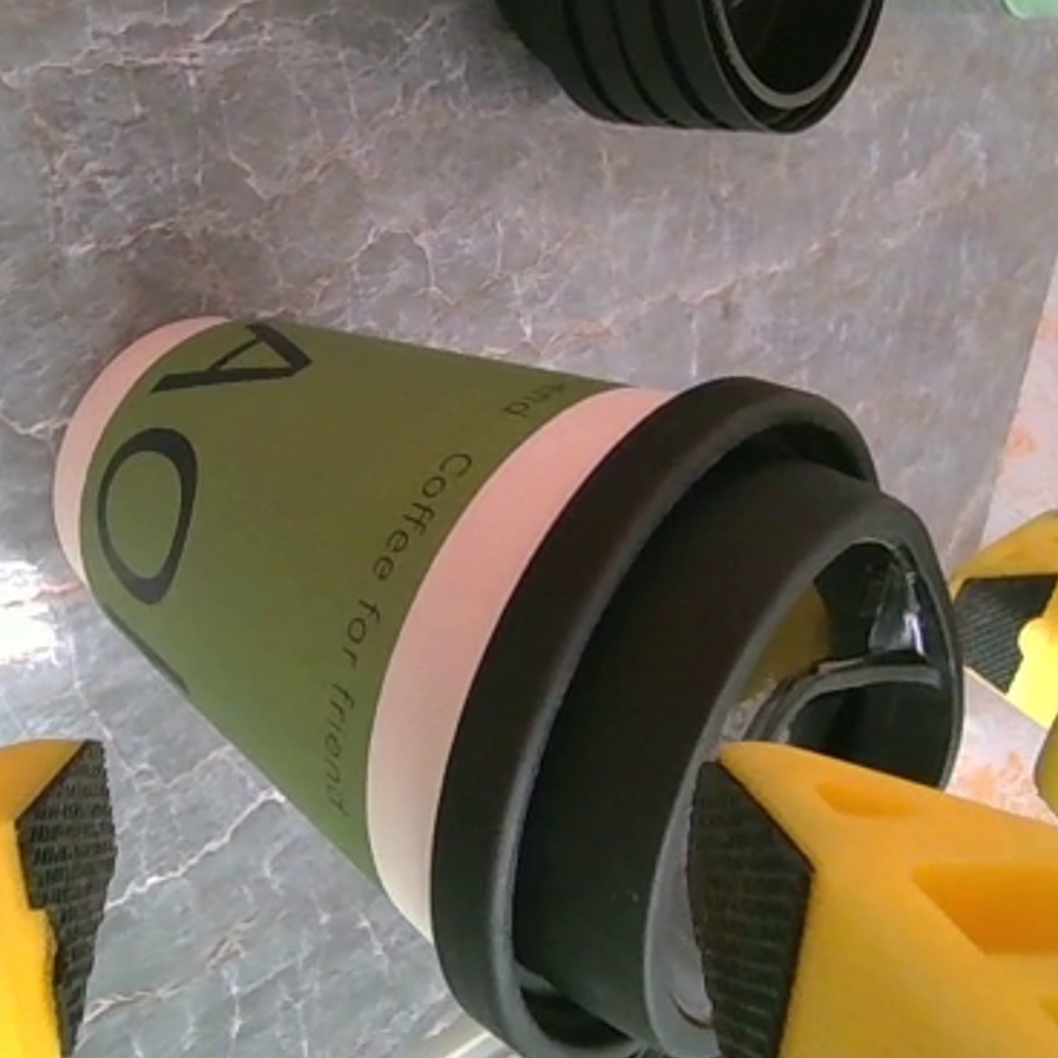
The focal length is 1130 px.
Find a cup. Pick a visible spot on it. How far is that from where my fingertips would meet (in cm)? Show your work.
Where the fingertips would meet: at (400, 792), depth ~ 9.4 cm
Cup: at (478, 599), depth ~ 12.2 cm
Forward = object depth - fingertip depth = 12.2 - 9.4 = 2.8 cm
Right of the fingertips ~ 0.9 cm
Down from the fingertips ~ -1.0 cm
Straight-line distance = sqrt(forward**2 + right**2 + down**2) = sqrt(2.8**2 + 0.9**2 + (-1.0)**2) = 3.1 cm
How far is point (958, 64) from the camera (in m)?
0.45
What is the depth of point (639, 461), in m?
0.12
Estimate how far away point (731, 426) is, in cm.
12.8
